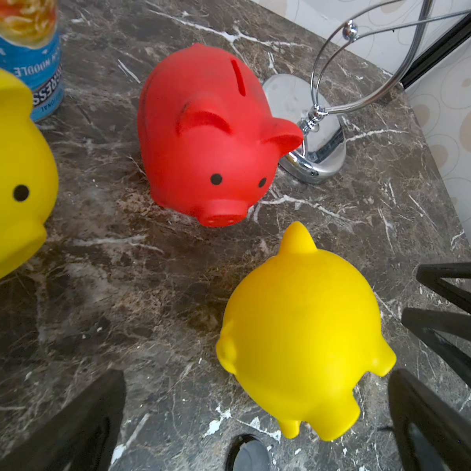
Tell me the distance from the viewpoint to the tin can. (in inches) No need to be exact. In camera coordinates, the tin can has a depth of 5 inches.
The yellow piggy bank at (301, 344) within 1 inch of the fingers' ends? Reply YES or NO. NO
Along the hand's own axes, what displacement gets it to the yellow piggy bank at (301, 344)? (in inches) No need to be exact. Using the gripper's own axes, the move from the fingertips to the yellow piggy bank at (301, 344) is 1 inch right, 1 inch down and 2 inches forward.
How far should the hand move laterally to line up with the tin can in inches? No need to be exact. The left-right offset of the tin can with respect to the end effector is 5 inches left.
